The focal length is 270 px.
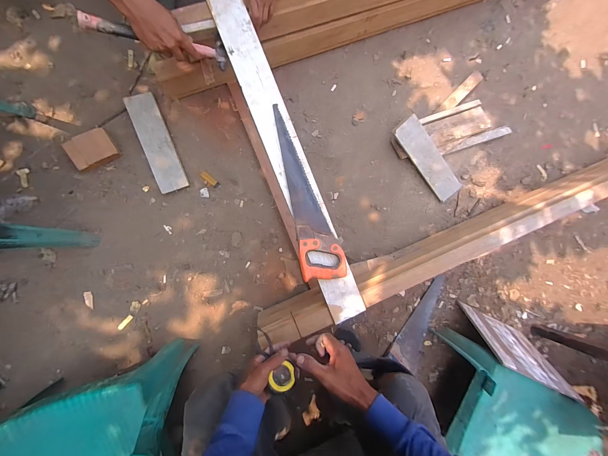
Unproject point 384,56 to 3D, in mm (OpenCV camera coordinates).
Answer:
(302, -647, 1008)

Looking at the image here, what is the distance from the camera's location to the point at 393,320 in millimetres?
981

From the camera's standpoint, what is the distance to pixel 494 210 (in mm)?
967

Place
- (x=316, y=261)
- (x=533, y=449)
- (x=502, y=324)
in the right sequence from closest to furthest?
(x=316, y=261) < (x=533, y=449) < (x=502, y=324)

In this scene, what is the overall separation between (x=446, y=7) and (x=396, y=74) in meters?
0.28

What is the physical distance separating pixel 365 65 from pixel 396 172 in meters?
0.42

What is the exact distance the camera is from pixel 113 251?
2.898 ft

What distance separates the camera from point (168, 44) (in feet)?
1.94

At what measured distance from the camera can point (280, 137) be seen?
0.68 meters

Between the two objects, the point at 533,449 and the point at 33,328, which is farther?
the point at 33,328

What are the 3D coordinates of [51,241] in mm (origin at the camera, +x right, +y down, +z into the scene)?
(-700, 38, 741)

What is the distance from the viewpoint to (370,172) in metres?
1.00

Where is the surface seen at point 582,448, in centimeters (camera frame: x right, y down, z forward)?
(78.1, 61.7, 74.9)

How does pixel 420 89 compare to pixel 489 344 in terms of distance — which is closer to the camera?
pixel 489 344

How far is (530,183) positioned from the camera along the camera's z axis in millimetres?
1043

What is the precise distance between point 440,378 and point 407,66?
116.5 cm

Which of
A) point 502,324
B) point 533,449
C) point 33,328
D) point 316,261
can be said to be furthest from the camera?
point 502,324

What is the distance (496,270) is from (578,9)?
1075mm

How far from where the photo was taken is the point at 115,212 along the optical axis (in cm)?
89.7

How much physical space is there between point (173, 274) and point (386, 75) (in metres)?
1.06

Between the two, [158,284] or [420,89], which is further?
[420,89]

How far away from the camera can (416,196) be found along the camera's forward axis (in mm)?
1014

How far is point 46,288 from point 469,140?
156.0cm
